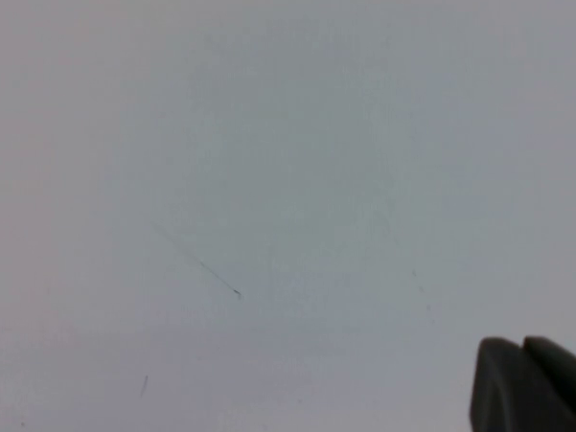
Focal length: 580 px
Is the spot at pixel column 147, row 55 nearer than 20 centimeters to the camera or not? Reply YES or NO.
NO
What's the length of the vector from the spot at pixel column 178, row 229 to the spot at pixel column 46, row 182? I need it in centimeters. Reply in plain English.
The distance from the spot at pixel column 178, row 229 to the spot at pixel column 46, row 182 is 9.3 centimeters.
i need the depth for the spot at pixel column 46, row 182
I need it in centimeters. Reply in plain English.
The distance between the lens and the spot at pixel column 46, row 182 is 37.8 centimeters.
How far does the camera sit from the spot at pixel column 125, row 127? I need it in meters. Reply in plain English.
The range from the camera to the spot at pixel column 125, row 127 is 0.376 meters.
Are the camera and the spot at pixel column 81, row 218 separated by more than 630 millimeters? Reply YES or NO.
NO
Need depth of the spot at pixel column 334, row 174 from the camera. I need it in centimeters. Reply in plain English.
The spot at pixel column 334, row 174 lies at roughly 36.7 centimeters from the camera.
